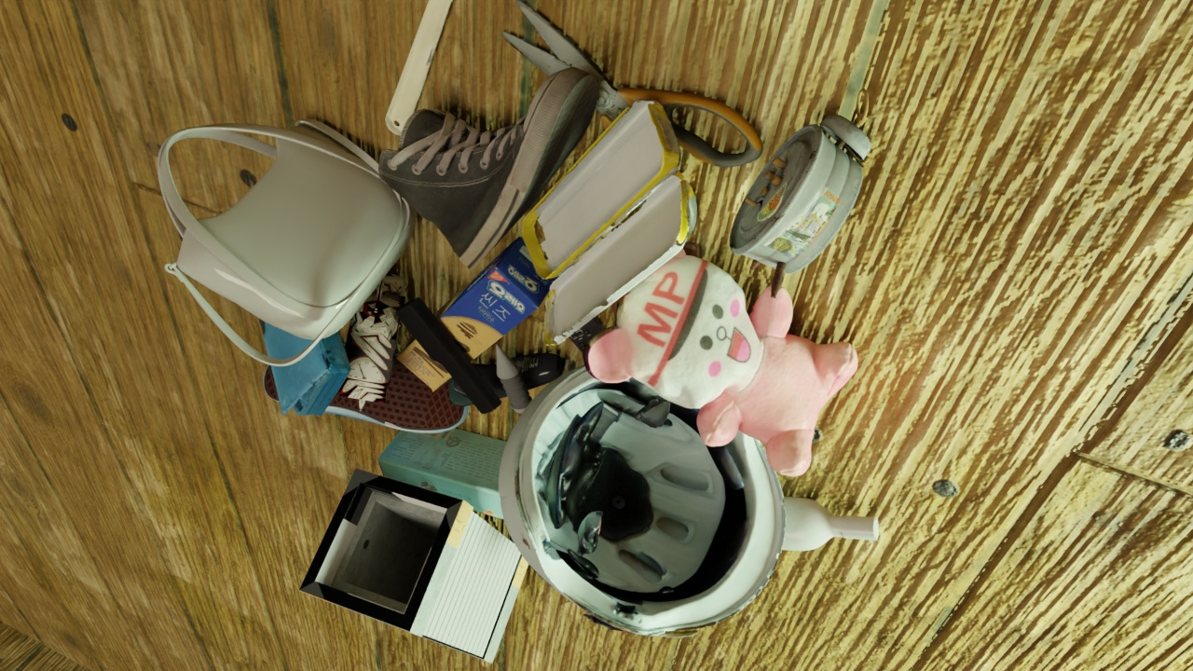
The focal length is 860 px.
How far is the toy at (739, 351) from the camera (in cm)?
70.5
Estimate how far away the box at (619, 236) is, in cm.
68.0
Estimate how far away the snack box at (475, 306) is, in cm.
84.7
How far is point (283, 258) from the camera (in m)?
0.71
